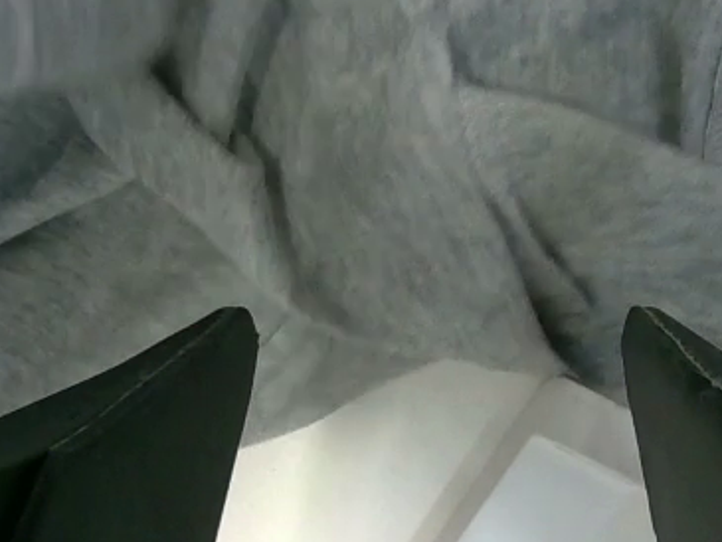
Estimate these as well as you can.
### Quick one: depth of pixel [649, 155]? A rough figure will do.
15cm, roughly.

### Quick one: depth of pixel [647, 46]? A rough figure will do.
14cm, roughly.

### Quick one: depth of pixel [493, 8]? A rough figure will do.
14cm, roughly.

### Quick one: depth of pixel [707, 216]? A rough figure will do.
15cm, roughly.

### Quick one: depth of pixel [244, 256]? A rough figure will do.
19cm, roughly.

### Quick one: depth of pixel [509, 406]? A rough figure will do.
20cm, roughly.

